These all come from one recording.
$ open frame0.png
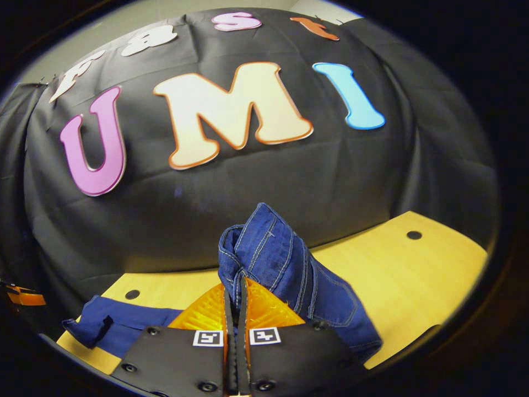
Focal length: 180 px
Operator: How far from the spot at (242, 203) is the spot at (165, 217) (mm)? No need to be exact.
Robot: 221
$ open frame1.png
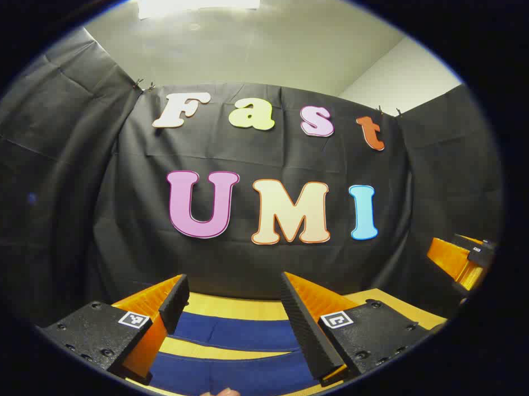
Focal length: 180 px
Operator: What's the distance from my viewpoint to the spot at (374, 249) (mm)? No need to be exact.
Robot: 757
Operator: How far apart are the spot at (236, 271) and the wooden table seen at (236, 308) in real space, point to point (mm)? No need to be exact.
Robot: 183
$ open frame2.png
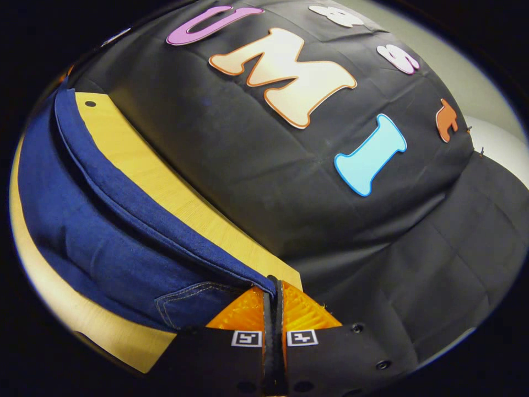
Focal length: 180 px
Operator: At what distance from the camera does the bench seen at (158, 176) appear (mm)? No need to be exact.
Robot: 392
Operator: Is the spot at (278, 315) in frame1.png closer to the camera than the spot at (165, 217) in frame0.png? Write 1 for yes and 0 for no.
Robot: 0
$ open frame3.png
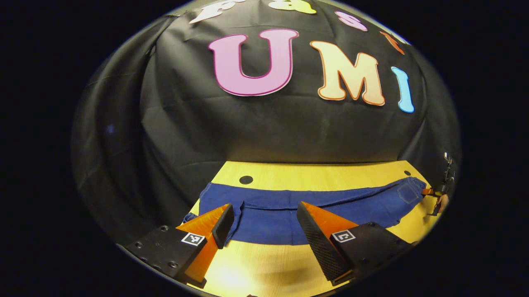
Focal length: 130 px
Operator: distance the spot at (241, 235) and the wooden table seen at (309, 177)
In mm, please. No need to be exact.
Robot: 352
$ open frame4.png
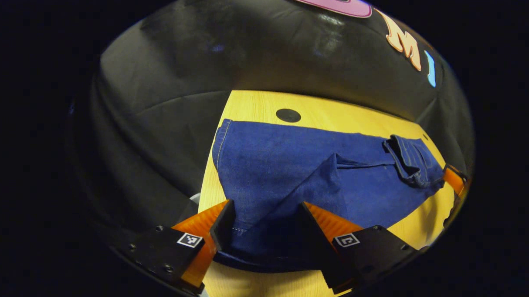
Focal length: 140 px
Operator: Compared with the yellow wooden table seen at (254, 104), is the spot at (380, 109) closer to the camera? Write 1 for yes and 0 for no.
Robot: 0
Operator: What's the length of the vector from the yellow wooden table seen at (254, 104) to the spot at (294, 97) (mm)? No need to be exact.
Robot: 126
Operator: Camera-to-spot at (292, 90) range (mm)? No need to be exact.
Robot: 366
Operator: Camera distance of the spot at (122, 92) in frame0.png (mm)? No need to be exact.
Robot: 277
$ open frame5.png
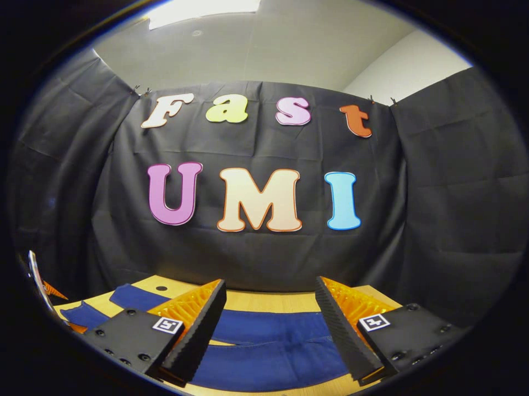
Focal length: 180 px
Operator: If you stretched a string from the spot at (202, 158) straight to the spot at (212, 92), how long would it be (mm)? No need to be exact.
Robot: 417
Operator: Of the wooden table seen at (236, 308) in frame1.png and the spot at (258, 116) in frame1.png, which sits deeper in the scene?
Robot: spot at (258, 116) in frame1.png
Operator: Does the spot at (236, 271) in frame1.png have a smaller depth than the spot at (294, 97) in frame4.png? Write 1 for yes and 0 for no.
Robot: 0
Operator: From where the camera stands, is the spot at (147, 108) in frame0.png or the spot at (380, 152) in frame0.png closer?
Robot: spot at (147, 108) in frame0.png
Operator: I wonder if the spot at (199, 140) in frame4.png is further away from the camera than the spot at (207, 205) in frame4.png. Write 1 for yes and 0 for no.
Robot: 1
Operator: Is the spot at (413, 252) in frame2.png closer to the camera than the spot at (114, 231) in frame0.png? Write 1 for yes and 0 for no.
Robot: 0
